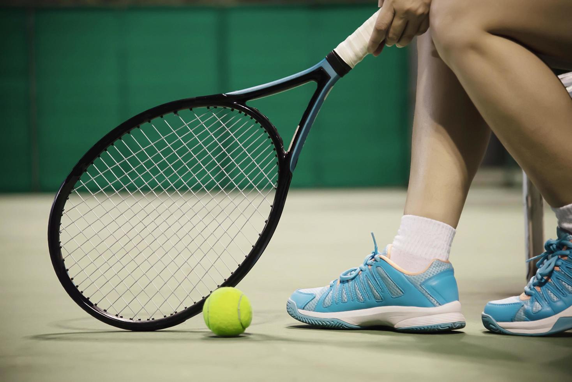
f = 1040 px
> I'd like the distance from the camera to the white grip tape. Tell me briefly.
It's about 1.32 meters away.
> I'd like the distance from the camera to the yellow tennis ball. Tell me briefly.
It's about 1.23 meters away.
> I'd like the distance from the camera to the spot at pixel (416,208). Tell me briefly.
It's about 1.26 meters away.
> I'd like the distance from the camera to the blue and white shoe at (383,298). Tell me briefly.
It's about 1.27 meters away.
> I'd like the distance from the camera to the spot at pixel (405,280). Tell me briefly.
It's about 1.26 meters away.
> I'd like the distance from the camera to the spot at pixel (433,312). Tell me briefly.
It's about 1.24 meters away.
